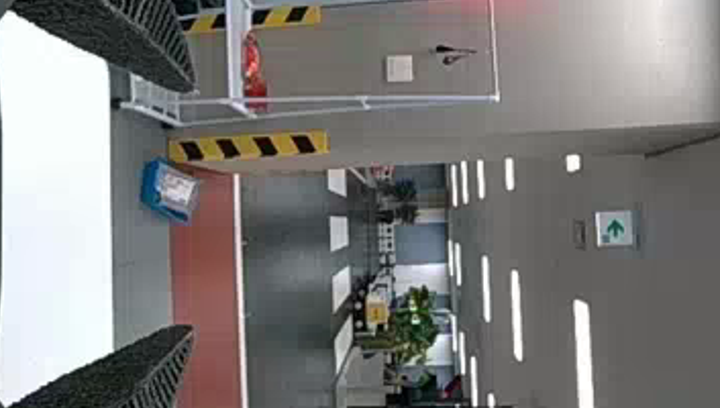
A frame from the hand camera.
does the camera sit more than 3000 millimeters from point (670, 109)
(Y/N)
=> N.
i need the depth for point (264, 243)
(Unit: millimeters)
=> 3694
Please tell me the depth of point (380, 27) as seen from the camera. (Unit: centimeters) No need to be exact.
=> 213
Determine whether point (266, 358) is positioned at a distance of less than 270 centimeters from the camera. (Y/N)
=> N.
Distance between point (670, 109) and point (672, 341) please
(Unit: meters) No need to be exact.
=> 1.46
